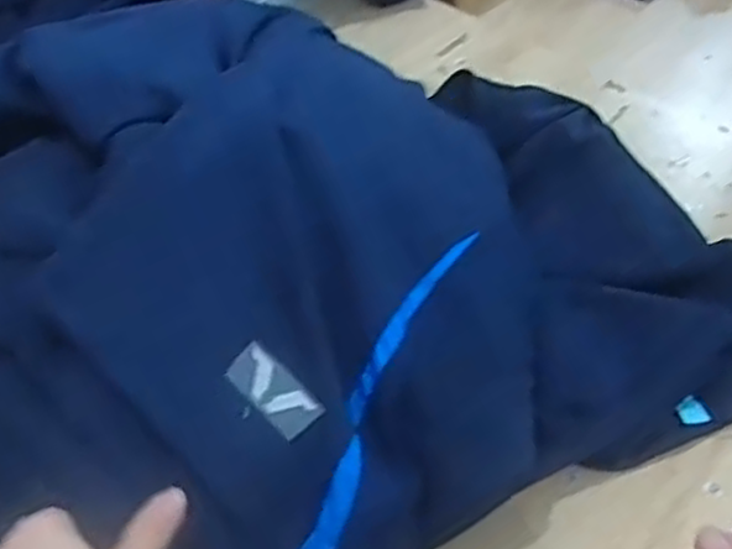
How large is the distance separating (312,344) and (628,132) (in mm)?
434

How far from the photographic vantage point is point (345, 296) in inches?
19.78

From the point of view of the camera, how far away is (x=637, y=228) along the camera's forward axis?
0.658 meters

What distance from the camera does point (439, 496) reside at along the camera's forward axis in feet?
1.617

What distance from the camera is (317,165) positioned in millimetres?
537

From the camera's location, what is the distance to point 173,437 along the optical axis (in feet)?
1.557

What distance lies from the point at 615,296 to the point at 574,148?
148 millimetres

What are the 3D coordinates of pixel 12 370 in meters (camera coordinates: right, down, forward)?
(-0.175, 0.047, 0.463)

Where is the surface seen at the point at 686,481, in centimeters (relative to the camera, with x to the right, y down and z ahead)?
(21.3, 13.6, 55.8)

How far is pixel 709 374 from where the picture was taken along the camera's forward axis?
580 mm

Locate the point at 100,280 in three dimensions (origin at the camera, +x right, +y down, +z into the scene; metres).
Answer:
(-0.138, 0.002, 0.481)

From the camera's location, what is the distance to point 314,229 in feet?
1.691

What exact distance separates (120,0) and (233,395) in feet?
1.668

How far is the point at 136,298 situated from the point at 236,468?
0.346 ft

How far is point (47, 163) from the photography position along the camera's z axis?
0.552 metres

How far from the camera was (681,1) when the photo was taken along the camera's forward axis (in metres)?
0.950

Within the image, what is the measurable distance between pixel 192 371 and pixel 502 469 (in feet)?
0.618

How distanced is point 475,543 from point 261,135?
288mm
